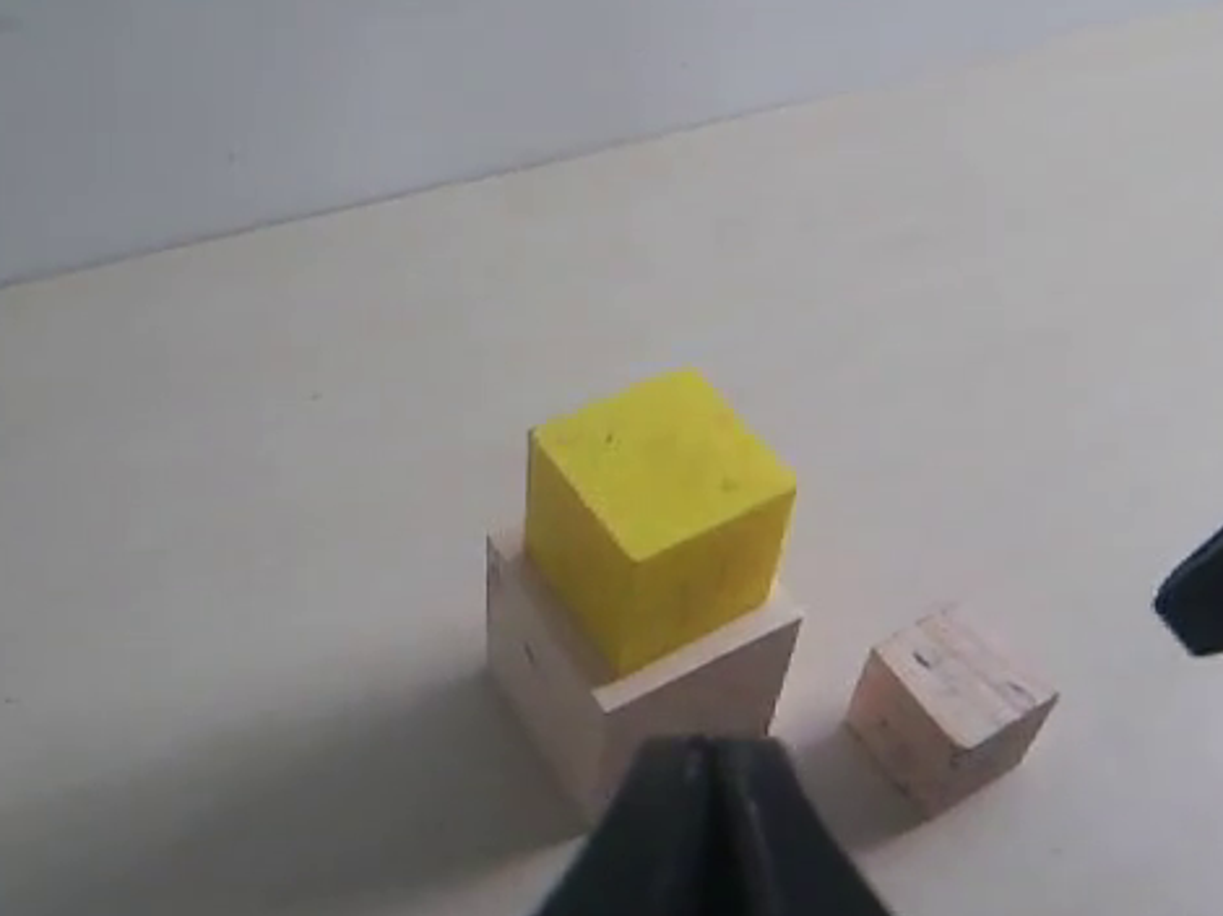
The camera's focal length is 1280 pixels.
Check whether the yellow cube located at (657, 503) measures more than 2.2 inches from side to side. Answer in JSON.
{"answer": true}
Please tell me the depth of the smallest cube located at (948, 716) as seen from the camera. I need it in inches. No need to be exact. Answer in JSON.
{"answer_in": 18}
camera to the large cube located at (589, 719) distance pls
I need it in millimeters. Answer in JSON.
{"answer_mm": 410}
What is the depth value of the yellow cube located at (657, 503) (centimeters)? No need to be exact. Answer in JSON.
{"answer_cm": 37}
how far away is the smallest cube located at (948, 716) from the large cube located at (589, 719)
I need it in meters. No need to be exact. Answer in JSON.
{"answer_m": 0.13}
